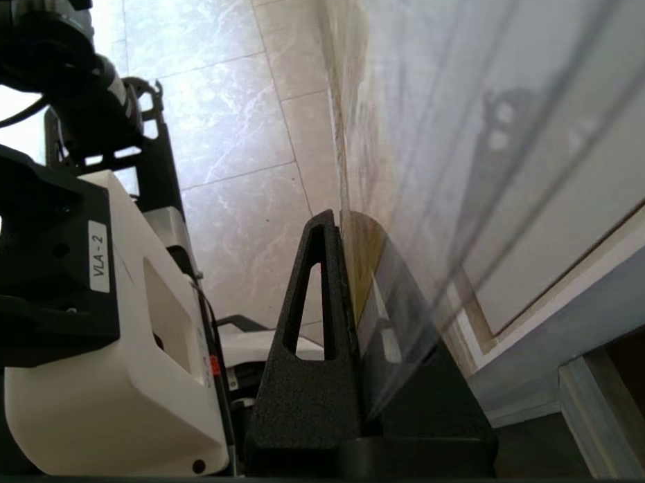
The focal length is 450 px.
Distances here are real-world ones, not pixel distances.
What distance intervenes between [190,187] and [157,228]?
3.745 feet

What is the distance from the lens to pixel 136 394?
21.8cm

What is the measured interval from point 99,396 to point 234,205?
1375 millimetres

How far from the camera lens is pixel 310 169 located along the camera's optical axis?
1.599m

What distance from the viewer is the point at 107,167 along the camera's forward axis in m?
0.545

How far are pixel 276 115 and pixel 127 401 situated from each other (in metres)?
1.615

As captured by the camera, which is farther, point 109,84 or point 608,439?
point 109,84

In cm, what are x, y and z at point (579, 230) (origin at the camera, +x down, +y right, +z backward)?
(-1.7, 37.0, -66.3)

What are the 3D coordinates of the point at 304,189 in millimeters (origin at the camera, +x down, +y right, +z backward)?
(-178, -63, -1564)

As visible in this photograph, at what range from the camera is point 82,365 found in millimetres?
207

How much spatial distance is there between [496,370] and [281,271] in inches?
37.40

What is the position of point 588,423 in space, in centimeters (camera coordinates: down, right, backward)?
(14.5, 21.1, -36.6)

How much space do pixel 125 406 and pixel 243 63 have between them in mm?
1860

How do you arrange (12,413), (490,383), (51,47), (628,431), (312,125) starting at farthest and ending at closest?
(312,125), (490,383), (51,47), (628,431), (12,413)

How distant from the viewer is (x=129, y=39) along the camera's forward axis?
1969mm

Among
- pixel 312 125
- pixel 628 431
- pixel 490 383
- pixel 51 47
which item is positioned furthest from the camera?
pixel 312 125

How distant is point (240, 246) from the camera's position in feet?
4.849

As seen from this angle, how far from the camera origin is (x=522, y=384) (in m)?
0.470

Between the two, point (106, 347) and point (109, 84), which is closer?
point (106, 347)

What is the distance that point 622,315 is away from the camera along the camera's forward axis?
0.957ft

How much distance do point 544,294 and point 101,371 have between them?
75.9 cm

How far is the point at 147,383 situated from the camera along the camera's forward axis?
0.762 feet

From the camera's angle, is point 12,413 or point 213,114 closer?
point 12,413
